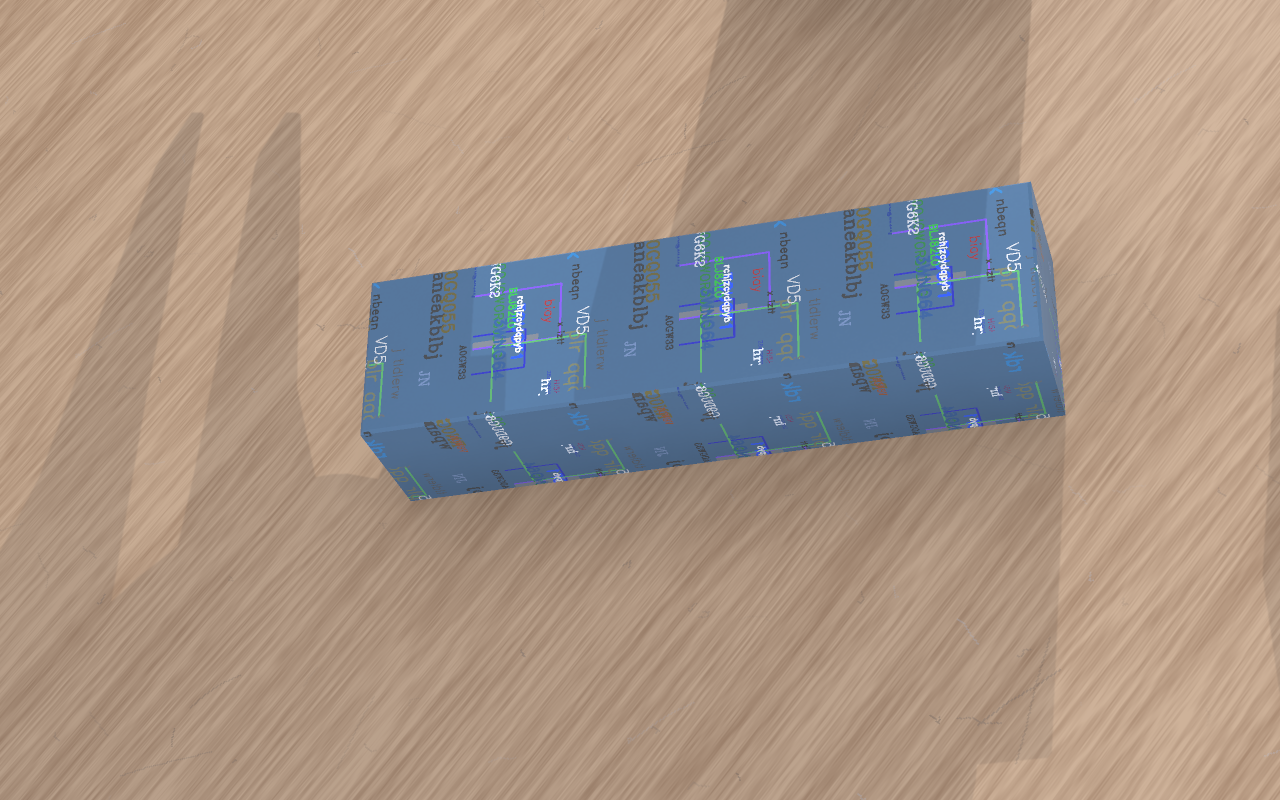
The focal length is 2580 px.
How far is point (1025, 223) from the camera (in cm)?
64.1
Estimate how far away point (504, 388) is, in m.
0.661
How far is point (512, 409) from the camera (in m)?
0.657
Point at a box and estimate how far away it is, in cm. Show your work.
Location: (716, 345)
Opposite edges: (364, 388), (1055, 297)
Size in pixels = √((1055 - 364)² + (388 - 297)²) = 697 px
Real size ≈ 17.9 cm
Depth = focal length · real size / size in pixels = 2580 · 17.9 / 697 = 66.3 cm
